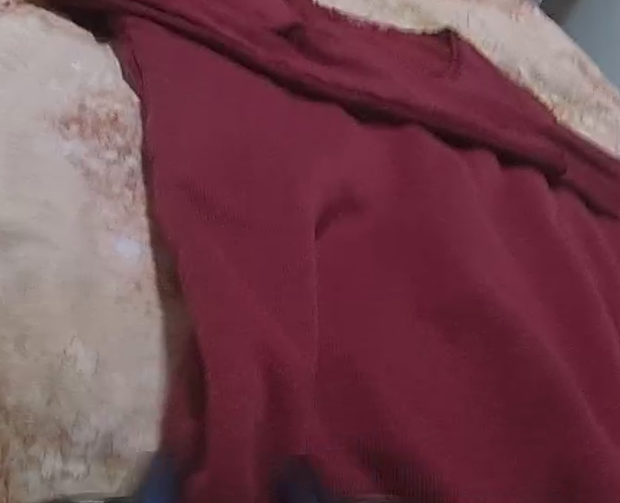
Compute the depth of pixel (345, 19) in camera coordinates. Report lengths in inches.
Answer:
Around 22.6 inches.
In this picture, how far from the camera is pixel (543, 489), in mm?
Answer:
Around 192 millimeters.
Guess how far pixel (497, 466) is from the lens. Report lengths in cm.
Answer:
Around 19.6 centimeters.
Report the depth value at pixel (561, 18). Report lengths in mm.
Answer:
Around 2655 millimeters.
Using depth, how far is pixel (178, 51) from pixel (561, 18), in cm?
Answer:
Around 273.6 centimeters.
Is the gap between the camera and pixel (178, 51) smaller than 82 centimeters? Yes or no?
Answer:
Yes.
